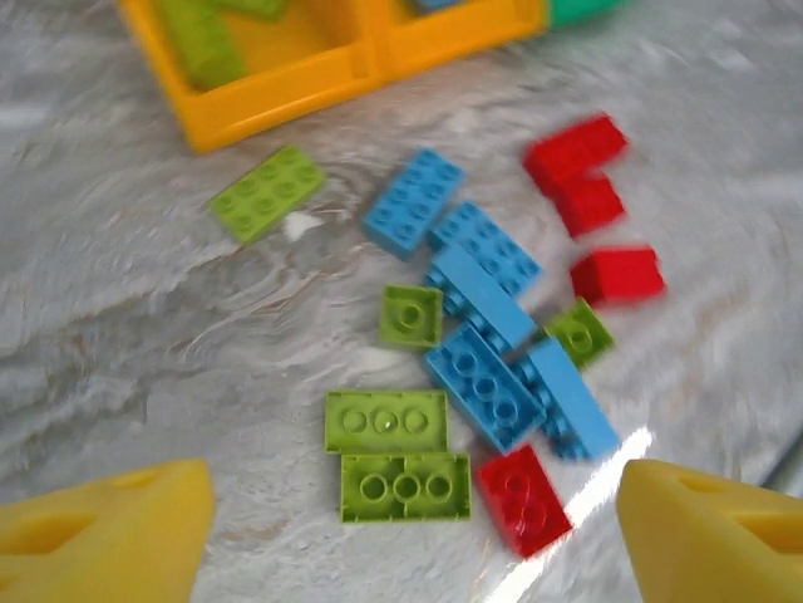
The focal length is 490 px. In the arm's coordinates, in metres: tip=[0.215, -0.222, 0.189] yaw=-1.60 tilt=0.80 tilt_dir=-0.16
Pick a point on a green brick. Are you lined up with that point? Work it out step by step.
Green brick: pixel (383, 486)
Going straight down, the gripper lands at: (373, 483)
Gap right in the picture ≈ 0.005 m
Gap up in the picture ≈ -0.002 m
Picture right, in the arm's axes = (cos(yaw), sin(yaw)) = (cos(-1.60), sin(-1.60)) = (-0.029, -1.000)
Picture up, in the arm's axes = (-sin(yaw), cos(yaw)) = (1.000, -0.029)
Move = gap right × picture right + gap up × picture up = 0.005 × (-0.029, -1.000) + (-0.002) × (1.000, -0.029) = (-0.002, -0.005) m
New position = tip + move = (0.215, -0.222) + (-0.002, -0.005) = (0.213, -0.227) m
Distance to move = √((-0.002)² + (-0.005)²) = 0.005 m
Lined up (within 0.02 m)? 0.005 < 0.02, so yes
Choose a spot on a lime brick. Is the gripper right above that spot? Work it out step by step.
Lime brick: pixel (579, 329)
Going straight down, the gripper lands at: (373, 483)
Gap right in the picture ≈ 0.114 m
Gap up in the picture ≈ 0.080 m
Picture right, in the arm's axes = (cos(yaw), sin(yaw)) = (cos(-1.60), sin(-1.60)) = (-0.029, -1.000)
Picture up, in the arm's axes = (-sin(yaw), cos(yaw)) = (1.000, -0.029)
Move = gap right × picture right + gap up × picture up = 0.114 × (-0.029, -1.000) + 0.080 × (1.000, -0.029) = (0.077, -0.116) m
New position = tip + move = (0.215, -0.222) + (0.077, -0.116) = (0.292, -0.338) m
Distance to move = √(0.077² + (-0.116)²) = 0.139 m
Lined up (within 0.02 m)? 0.139 ≥ 0.02, so no
